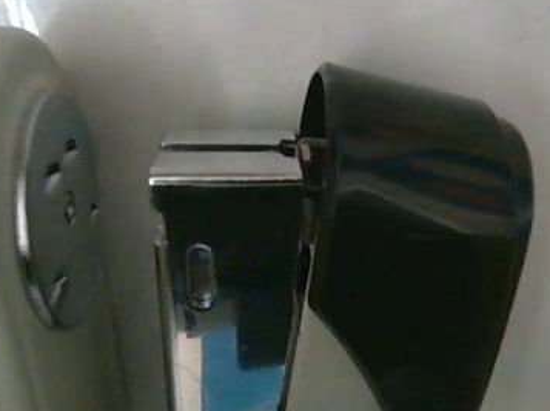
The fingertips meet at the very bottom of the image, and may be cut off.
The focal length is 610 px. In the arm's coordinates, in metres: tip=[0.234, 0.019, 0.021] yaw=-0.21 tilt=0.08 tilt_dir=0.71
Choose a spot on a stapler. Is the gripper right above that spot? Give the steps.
Stapler: pixel (338, 317)
Where the gripper would land: (327, 394)
Error right in the picture ≈ -0.001 m
Error up in the picture ≈ 0.029 m
Picture right, in the arm's axes = (cos(yaw), sin(yaw)) = (cos(-0.21), sin(-0.21)) = (0.978, -0.208)
Picture up, in the arm's axes = (-sin(yaw), cos(yaw)) = (0.208, 0.978)
Move = error right * picture right + error up * picture up = -0.001 * (0.978, -0.208) + 0.029 * (0.208, 0.978) = (0.005, 0.029) m
New position = tip + move = (0.234, 0.019) + (0.005, 0.029) = (0.239, 0.048) m
Distance to move = sqrt(0.005^2 + 0.029^2) = 0.029 m
Lined up (within 0.02 m)? 0.029 >= 0.02, so no
